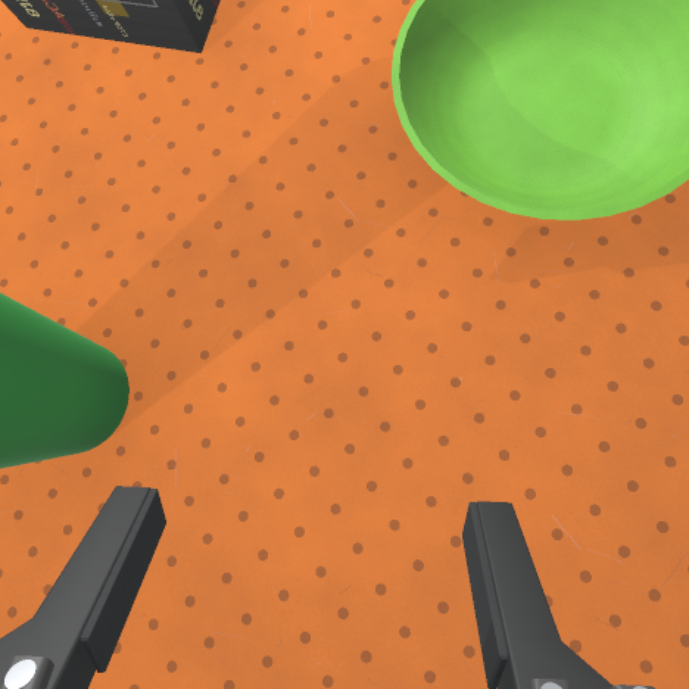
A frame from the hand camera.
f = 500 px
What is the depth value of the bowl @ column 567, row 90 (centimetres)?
20.9 cm

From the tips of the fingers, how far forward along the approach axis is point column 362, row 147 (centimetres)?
14.7 cm

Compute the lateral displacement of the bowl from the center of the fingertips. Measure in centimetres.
Right by 9.4 cm

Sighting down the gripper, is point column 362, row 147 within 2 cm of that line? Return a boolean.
False

